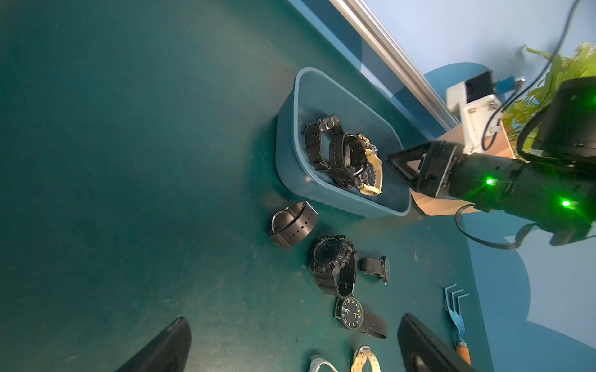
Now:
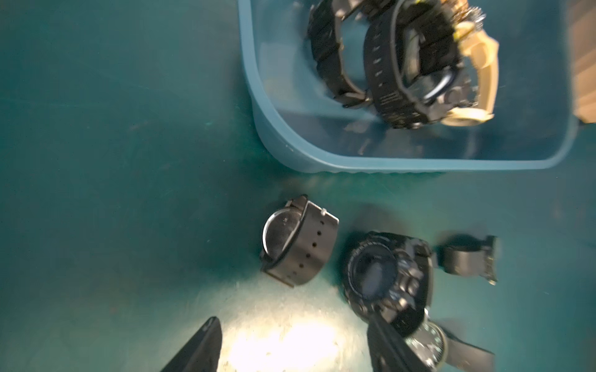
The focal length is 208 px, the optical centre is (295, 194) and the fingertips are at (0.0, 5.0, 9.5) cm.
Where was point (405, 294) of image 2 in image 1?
[345, 257]
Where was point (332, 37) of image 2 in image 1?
[317, 137]
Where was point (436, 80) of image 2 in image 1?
[357, 168]
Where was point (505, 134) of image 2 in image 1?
[387, 203]
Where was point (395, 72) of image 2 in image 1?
[342, 159]
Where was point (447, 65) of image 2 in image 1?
[362, 164]
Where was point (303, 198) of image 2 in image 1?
[296, 205]
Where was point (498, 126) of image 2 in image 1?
[384, 199]
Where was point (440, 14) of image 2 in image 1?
[359, 142]
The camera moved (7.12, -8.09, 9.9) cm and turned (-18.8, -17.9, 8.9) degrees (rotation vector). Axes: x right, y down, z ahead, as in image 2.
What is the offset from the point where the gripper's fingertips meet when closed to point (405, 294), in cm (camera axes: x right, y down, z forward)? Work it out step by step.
Same point in image 1: (345, 257)
Lens distortion: small
Without the rotation = (345, 257) rotated by (18.8, 17.9, -8.9) degrees = (424, 176)
Shift in y = 176 - 294 = -118 px
Pixels from centre = 176 - 194 = -18 px
Depth = (focal length * move down - pixels from centre * move ahead) / shift = (208 * (-8.09) - (-18) * 9.9) / (-118) = (-1682.72 - (-178.2)) / (-118) = -1504.52 / (-118) = 12.8 cm
Right of the camera ~ 6.9 cm
Down from the camera ~ 5.7 cm
From the fingertips = (right, down, depth) - fingertips = (6.9, 5.7, 12.8) - (0.0, 5.0, 9.5) = (6.9, 0.7, 3.3) cm
Would closing now pinch that exact spot? no
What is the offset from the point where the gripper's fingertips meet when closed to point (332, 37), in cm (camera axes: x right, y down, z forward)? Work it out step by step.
Same point in image 1: (317, 137)
Lens distortion: small
Without the rotation = (317, 137) rotated by (18.8, 17.9, -8.9) degrees = (380, 33)
Shift in x = 380 - 332 = 48 px
Pixels from centre = 380 - 295 = 85 px
Depth = (focal length * move right - pixels from centre * move ahead) / shift = (208 * 7.12 - 85 * 9.9) / 48 = (1480.96 - 841.5) / 48 = 639.46 / 48 = 13.3 cm
Right of the camera ~ 2.4 cm
Down from the camera ~ -9.4 cm
From the fingertips = (right, down, depth) - fingertips = (2.4, -9.4, 13.3) - (0.0, 5.0, 9.5) = (2.4, -14.4, 3.8) cm
Would closing now pinch that exact spot? no
